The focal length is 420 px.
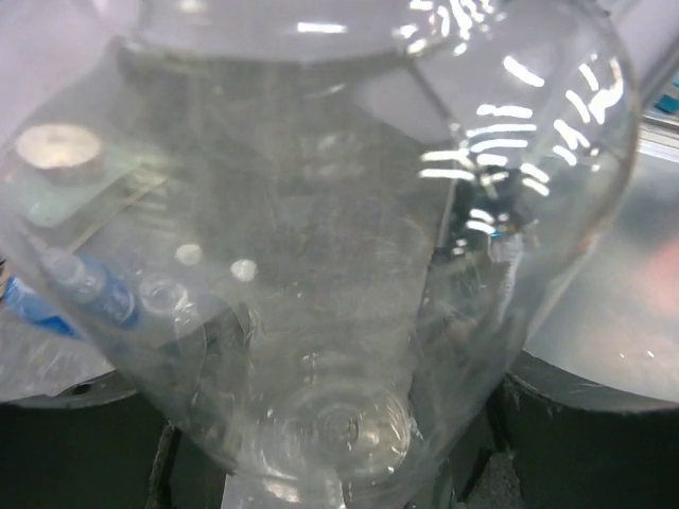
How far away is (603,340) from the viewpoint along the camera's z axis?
20.86 inches

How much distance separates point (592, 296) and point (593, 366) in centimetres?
10.5

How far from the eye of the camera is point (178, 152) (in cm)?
44.5

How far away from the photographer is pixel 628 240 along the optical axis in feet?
2.07

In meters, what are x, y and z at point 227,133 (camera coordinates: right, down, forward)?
(-0.126, -0.133, 0.445)

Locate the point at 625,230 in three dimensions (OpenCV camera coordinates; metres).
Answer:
(0.437, -0.041, 0.641)

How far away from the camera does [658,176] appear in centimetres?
72.5

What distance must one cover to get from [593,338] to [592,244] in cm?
15.8

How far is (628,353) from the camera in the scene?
0.52 m

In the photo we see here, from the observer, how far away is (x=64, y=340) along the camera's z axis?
44.5cm

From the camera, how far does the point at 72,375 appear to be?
0.43m

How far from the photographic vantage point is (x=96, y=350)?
443mm

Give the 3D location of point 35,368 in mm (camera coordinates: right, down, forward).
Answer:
(-322, 116, 427)

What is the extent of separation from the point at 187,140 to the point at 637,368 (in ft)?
1.97

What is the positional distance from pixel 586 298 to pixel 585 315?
28 millimetres

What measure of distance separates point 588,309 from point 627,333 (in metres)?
0.06

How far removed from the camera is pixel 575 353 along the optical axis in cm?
51.6
